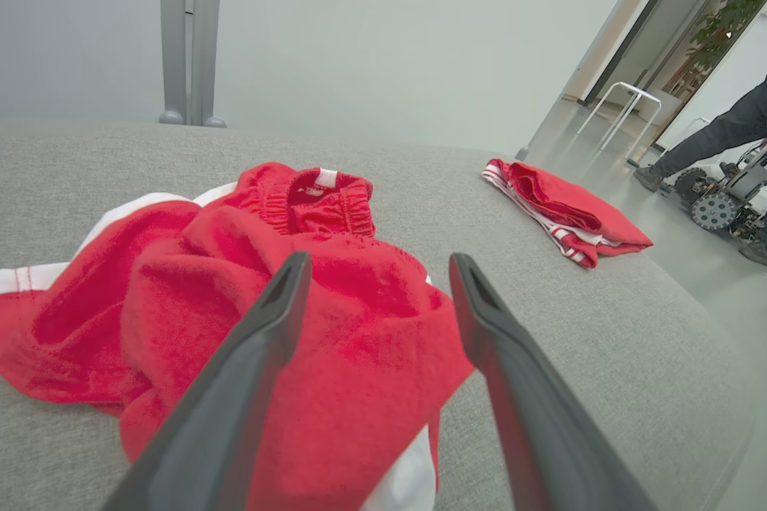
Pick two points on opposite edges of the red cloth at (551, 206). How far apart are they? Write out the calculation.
Actual span: about 20.0 cm
Opposite edges: (488, 164), (622, 253)
Apparent span = sqrt((622 - 488)^2 + (253 - 164)^2) = 161 px
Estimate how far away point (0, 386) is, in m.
0.137
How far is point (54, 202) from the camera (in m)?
0.214
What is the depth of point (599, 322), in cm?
31.0
